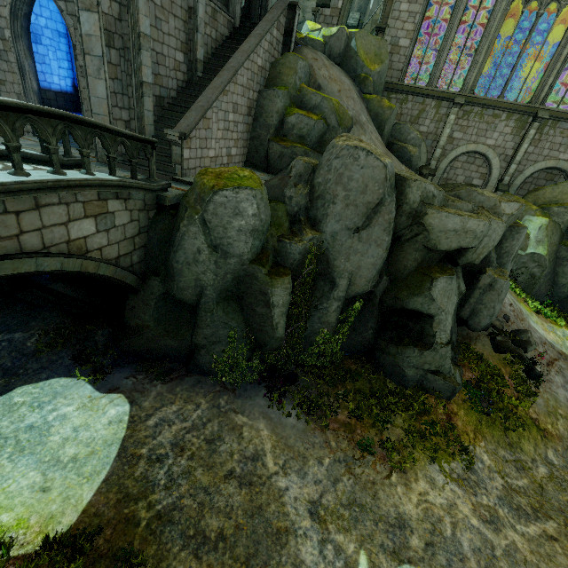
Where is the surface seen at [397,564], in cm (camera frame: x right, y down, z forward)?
(269, 668, 675)

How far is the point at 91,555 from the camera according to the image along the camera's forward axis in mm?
5629

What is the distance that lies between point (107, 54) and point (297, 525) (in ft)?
46.7

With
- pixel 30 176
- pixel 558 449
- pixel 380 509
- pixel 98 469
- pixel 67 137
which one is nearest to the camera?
pixel 30 176

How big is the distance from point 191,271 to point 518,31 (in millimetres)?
48492

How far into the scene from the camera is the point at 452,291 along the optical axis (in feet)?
34.2

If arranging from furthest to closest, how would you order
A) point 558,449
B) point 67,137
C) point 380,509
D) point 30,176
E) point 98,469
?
1. point 558,449
2. point 67,137
3. point 380,509
4. point 98,469
5. point 30,176

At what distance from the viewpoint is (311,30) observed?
18234 millimetres

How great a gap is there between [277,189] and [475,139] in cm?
1760

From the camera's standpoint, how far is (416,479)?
8484 mm

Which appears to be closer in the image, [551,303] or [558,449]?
[558,449]

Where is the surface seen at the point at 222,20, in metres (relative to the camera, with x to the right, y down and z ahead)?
(-2.81, -12.01, 12.96)

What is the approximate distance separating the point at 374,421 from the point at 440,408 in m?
2.72

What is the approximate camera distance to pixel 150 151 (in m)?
7.77

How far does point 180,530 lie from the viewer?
20.8ft

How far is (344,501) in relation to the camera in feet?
25.5

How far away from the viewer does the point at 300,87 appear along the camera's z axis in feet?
45.2

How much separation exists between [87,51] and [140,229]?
5.85 meters

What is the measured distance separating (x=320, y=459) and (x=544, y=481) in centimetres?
774

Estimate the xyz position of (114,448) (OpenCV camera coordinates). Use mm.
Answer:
(-4544, 4425, 7633)

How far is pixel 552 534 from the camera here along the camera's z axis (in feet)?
26.3

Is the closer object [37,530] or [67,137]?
[37,530]

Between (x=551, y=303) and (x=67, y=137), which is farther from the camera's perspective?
(x=551, y=303)
